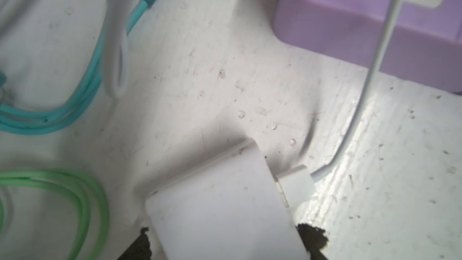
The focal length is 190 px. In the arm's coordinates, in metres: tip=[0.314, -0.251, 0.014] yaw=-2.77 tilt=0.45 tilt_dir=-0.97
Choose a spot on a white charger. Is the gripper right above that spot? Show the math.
White charger: at (222, 218)
Where the gripper would land: (218, 243)
Error right in the picture ≈ 0.003 m
Error up in the picture ≈ 0.022 m
Picture right, in the arm's axes = (cos(yaw), sin(yaw)) = (cos(-2.77), sin(-2.77)) = (-0.932, -0.363)
Picture up, in the arm's axes = (-sin(yaw), cos(yaw)) = (0.363, -0.932)
Move = error right × picture right + error up × picture up = 0.003 × (-0.932, -0.363) + 0.022 × (0.363, -0.932) = (0.005, -0.022) m
Target = tip + move = (0.314, -0.251) + (0.005, -0.022) = (0.319, -0.273) m
Distance to move = √(0.005² + (-0.022)²) = 0.023 m
Lined up (within 0.02 m)? 0.023 ≥ 0.02, so no
